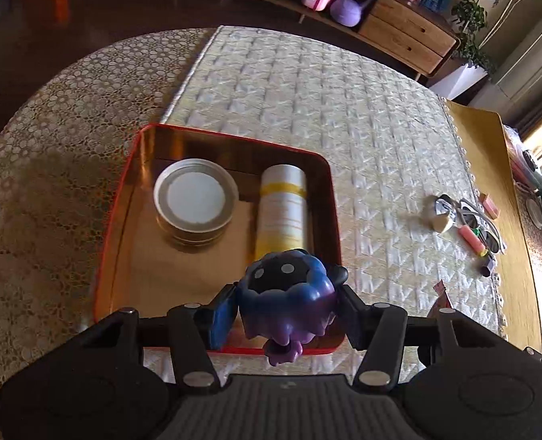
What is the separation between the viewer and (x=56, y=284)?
21.7cm

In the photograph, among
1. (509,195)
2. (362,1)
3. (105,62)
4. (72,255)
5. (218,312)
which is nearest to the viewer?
(218,312)

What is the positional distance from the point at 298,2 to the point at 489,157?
140.0 centimetres

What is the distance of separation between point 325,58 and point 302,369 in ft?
1.67

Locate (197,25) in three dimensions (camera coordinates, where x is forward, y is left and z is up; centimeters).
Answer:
(126.6, 38.7, 98.6)

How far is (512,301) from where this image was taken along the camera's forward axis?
37.5cm

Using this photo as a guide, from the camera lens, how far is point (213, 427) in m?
0.05

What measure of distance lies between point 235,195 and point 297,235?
0.07 meters

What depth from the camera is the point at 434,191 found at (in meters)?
0.42

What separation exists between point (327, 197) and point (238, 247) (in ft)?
0.32

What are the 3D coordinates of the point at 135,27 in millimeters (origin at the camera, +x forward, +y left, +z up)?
(1140, 676, 937)

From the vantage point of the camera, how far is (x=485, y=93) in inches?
56.11

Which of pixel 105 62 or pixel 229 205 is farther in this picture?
pixel 105 62

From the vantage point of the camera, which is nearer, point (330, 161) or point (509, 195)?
point (330, 161)

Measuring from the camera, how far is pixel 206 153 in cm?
28.0

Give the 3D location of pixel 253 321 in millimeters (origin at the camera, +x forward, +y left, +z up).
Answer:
(130, 8, -45)

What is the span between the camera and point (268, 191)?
271 millimetres

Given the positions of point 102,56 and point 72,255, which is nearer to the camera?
point 72,255

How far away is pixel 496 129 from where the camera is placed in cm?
56.2

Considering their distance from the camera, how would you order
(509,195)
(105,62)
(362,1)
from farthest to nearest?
(362,1), (509,195), (105,62)

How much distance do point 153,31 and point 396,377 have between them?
1574 mm

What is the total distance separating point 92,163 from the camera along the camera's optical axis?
28.1cm

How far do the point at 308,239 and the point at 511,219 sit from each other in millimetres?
522
